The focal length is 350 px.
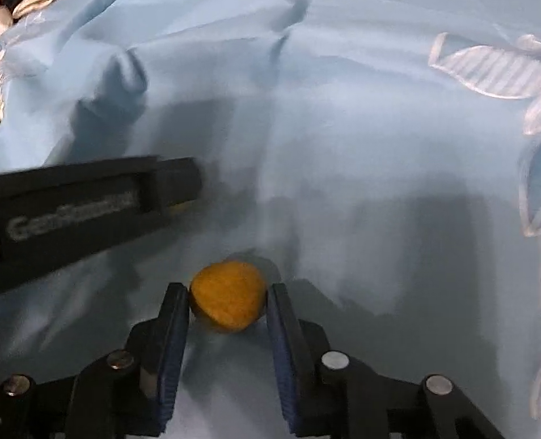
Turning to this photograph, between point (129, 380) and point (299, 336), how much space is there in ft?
0.150

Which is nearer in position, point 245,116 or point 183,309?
point 183,309

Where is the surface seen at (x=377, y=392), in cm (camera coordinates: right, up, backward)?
(2.4, -3.8, -6.8)

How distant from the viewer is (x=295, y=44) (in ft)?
0.568

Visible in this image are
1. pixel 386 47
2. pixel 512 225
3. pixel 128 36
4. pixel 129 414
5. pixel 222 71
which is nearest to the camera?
pixel 129 414

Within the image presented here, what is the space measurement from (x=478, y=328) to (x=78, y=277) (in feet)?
0.589

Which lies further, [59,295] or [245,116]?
[245,116]

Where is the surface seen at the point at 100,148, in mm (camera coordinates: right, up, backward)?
(-97, 40, -179)

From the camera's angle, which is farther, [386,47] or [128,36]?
[128,36]

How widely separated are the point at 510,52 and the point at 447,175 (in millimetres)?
86

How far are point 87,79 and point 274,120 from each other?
0.124 meters

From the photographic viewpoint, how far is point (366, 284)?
0.438 feet

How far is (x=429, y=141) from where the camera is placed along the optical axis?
159 millimetres

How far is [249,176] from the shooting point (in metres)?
0.167

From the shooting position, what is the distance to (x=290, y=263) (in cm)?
14.3

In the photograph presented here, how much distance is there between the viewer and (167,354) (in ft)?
0.263

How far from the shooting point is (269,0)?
0.661 ft

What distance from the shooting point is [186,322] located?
11.3 cm

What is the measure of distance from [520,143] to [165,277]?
0.191 m

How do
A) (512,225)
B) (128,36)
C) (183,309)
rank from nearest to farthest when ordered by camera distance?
1. (183,309)
2. (512,225)
3. (128,36)

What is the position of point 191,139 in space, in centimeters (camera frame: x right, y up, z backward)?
(-4.3, 4.4, -18.4)

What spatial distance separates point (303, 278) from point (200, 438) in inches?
2.97

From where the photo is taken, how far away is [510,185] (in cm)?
14.0
